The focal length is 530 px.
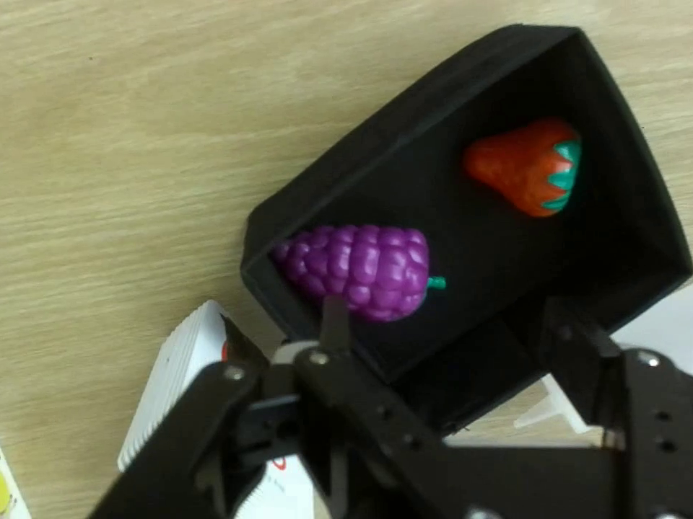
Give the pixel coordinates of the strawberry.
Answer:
(525,169)

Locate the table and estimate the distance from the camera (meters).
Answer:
(73, 181), 0.261 meters

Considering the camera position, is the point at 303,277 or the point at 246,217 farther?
the point at 246,217

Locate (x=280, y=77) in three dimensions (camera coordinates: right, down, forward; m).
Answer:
(-0.031, -0.086, 0.251)

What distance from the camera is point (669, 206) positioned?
22.8 cm

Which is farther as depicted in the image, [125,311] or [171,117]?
[125,311]

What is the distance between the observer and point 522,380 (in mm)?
258

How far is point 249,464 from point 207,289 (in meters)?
0.188

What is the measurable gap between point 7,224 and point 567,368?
0.263 m

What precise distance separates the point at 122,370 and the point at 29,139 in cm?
13.5

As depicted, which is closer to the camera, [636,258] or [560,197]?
[560,197]

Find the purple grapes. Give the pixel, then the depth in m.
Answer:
(362, 269), 0.243 m

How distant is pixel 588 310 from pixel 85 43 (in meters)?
0.269

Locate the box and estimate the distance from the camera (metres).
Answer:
(412, 125), 0.209 metres

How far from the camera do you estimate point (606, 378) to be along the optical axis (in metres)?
0.128

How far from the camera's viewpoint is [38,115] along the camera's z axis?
247 mm

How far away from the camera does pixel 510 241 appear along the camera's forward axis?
0.949 ft

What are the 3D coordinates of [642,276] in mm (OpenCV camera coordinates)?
(146, 8, 259)

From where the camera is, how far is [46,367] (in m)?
0.301

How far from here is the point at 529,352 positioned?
269 mm

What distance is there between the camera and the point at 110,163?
259mm
